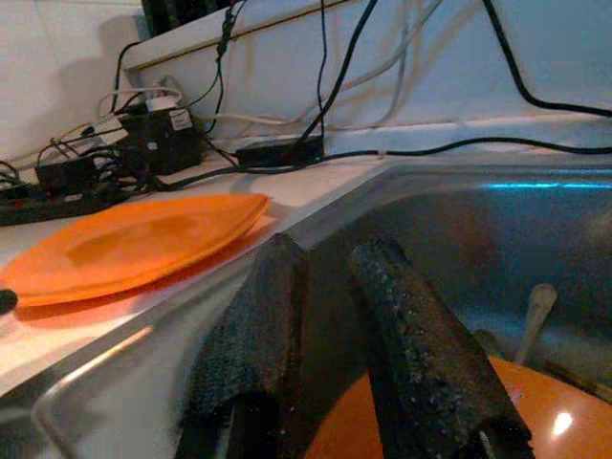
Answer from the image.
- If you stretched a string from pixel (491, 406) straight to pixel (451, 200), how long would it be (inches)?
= 14
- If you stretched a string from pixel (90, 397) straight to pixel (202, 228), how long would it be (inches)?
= 7
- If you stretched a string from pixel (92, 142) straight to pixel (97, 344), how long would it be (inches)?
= 24
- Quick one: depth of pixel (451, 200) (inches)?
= 15
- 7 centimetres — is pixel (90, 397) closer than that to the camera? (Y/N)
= N
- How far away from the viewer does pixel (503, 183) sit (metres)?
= 0.36
